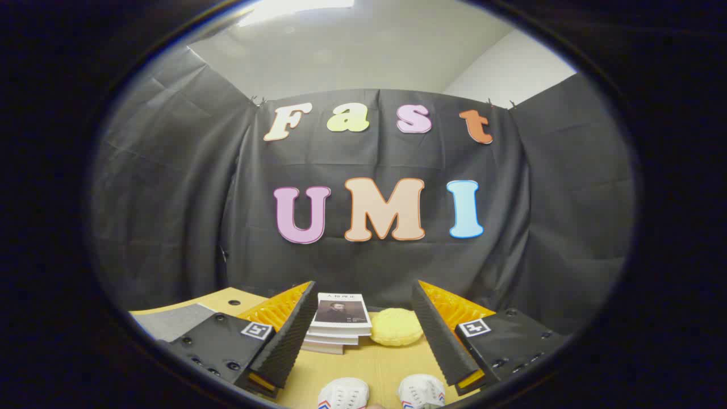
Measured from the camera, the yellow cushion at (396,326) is 41.2 centimetres away.
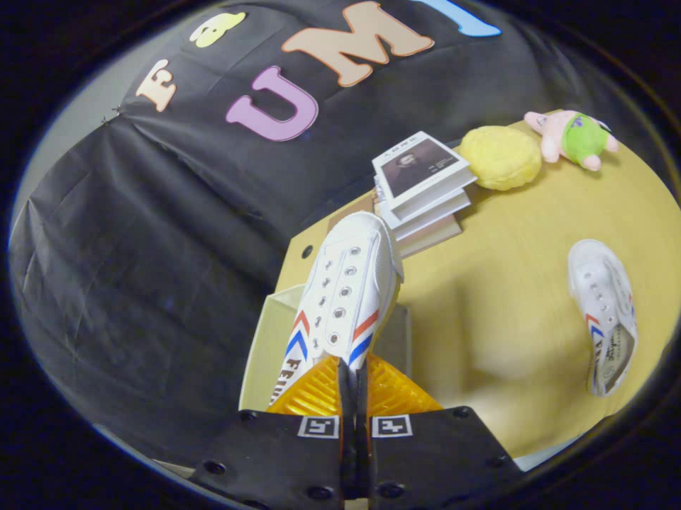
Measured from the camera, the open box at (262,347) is 34.0 centimetres away.
